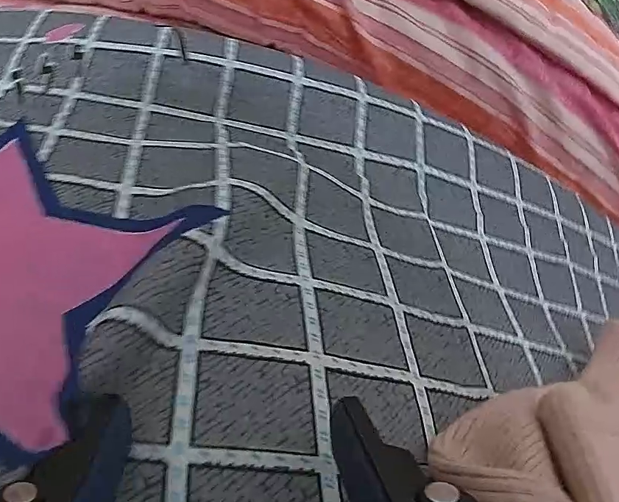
**Question:** Find the distance between the spot at (51, 232) and the camera. Use mm. Just the number.
**Answer:** 147

**Question:** Find the distance between the spot at (361, 264) and the camera. Use mm. Just the number.
**Answer:** 206

**Question:** Find the distance between the spot at (150, 252) and the camera. Use mm. Just the number.
**Answer:** 154

**Question:** Find the distance between the spot at (324, 445) and the camera. Use mm. Just the number.
**Answer:** 123

**Question:** Find the distance between the spot at (19, 440) and the camera. Use mm. Just the number.
**Answer:** 87

**Question:** Find the distance between the spot at (355, 5) and the camera. Use mm. Just the number.
**Answer:** 329

